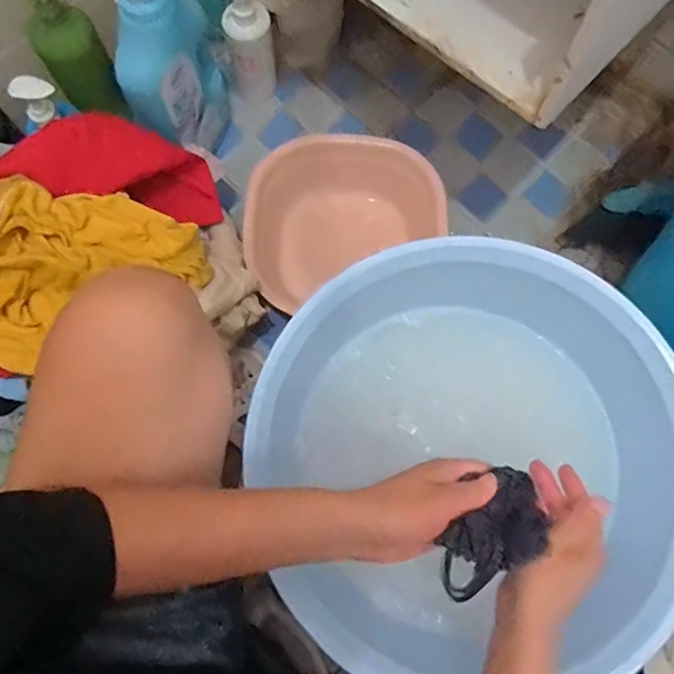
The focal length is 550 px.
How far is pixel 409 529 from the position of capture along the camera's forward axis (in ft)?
1.204

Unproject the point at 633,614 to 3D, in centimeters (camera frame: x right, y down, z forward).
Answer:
(24.6, 23.1, 45.9)

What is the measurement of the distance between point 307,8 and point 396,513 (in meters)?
0.768

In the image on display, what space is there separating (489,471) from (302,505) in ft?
0.455

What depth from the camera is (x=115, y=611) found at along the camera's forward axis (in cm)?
39.7

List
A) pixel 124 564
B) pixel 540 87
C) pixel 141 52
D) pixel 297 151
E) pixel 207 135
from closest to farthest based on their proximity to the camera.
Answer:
pixel 124 564 < pixel 540 87 < pixel 141 52 < pixel 297 151 < pixel 207 135

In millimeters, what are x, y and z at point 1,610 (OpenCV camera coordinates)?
(-212, 173, 349)

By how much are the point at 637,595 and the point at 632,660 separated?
2.06 inches

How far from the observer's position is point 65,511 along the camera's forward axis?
0.364 metres

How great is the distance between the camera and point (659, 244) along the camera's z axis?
0.724 meters

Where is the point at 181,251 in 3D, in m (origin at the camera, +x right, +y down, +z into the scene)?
(-0.174, -0.096, 0.618)

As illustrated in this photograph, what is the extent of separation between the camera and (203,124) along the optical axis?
34.11 inches

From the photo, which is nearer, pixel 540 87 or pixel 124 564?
pixel 124 564

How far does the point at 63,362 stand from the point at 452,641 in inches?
16.12

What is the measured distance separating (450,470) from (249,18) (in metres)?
0.706

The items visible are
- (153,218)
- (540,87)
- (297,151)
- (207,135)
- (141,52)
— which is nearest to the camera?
(540,87)

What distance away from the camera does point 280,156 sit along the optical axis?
2.572 feet

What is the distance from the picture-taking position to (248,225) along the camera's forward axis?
0.758m

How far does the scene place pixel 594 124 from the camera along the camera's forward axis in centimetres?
91.0

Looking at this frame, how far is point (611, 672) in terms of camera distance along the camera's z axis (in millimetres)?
437

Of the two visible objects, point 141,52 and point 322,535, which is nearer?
point 322,535

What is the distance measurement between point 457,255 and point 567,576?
0.293 metres

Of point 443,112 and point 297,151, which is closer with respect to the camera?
point 297,151
